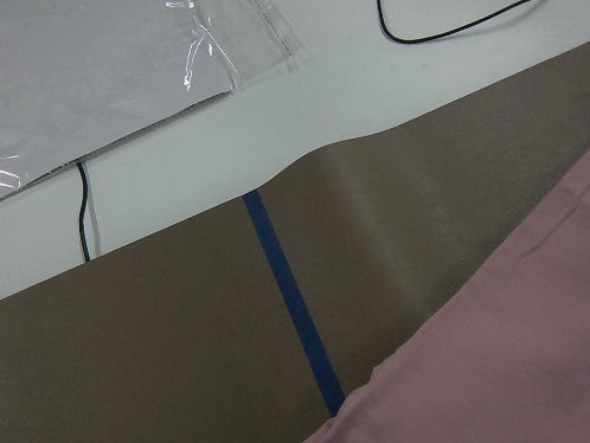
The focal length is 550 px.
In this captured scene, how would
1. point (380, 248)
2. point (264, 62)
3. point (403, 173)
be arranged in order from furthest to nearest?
1. point (264, 62)
2. point (403, 173)
3. point (380, 248)

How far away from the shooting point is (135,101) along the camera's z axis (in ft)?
1.789

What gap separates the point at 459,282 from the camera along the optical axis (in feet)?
0.931

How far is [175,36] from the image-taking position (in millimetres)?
578

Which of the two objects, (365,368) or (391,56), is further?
(391,56)

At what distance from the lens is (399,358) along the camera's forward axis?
0.270 metres

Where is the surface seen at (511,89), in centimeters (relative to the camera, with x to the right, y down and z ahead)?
(13.3, -8.1, 33.7)

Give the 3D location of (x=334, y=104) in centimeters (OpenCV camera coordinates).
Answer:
(3.6, -10.5, 49.8)

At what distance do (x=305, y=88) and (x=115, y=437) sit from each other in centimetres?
34.7

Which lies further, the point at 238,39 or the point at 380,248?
the point at 238,39

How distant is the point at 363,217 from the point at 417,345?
0.080 m

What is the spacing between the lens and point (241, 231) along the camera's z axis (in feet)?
1.069

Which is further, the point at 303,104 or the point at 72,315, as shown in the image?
the point at 303,104

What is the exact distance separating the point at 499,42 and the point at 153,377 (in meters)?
0.412

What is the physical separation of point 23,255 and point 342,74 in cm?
32.8

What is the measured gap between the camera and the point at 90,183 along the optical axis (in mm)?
511

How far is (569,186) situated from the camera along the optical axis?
0.297 metres

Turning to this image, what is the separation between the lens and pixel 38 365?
0.310m

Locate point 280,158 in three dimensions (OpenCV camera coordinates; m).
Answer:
(-0.013, -0.055, 0.481)

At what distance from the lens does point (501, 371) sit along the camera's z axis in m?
0.257

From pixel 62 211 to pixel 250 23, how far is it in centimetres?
26.5

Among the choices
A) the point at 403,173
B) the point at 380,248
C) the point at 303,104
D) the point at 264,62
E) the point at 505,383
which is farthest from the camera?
the point at 264,62

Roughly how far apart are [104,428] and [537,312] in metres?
0.226
